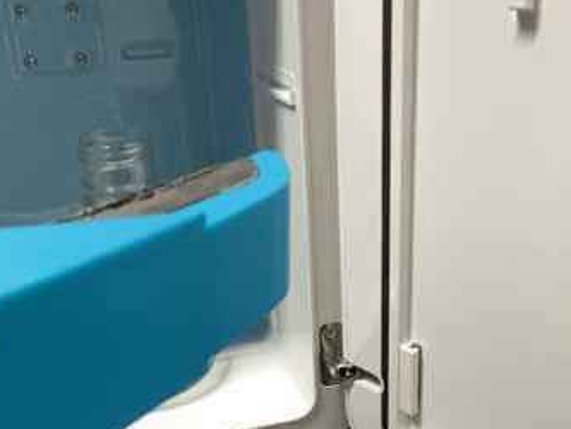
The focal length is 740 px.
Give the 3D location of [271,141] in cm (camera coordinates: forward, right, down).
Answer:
(38.1, -0.7, -3.7)

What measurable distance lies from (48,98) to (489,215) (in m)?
0.32

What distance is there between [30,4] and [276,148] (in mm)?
199

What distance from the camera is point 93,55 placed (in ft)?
1.59

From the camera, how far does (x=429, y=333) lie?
1.034ft

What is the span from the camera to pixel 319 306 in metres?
0.36

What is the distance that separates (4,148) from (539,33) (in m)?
0.36

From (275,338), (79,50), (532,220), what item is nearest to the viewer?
(532,220)

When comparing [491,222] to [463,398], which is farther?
[463,398]

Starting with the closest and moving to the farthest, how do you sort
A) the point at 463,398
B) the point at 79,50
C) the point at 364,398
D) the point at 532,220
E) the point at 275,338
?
the point at 532,220 → the point at 463,398 → the point at 364,398 → the point at 275,338 → the point at 79,50

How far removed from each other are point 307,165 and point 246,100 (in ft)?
0.32

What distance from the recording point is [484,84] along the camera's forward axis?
10.51 inches

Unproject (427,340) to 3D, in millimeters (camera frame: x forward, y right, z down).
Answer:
(317, 61, 54)

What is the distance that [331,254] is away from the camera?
347mm

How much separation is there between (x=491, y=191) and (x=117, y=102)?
0.30 m

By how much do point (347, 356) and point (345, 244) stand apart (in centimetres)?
5.8

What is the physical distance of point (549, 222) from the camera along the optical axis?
10.18 inches

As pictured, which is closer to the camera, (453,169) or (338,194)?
(453,169)

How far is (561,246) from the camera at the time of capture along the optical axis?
0.843ft

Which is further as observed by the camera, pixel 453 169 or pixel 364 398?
pixel 364 398

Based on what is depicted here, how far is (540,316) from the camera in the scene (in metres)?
0.27

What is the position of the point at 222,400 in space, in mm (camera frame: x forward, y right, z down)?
(395, -34, 100)

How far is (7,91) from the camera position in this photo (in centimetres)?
47.9
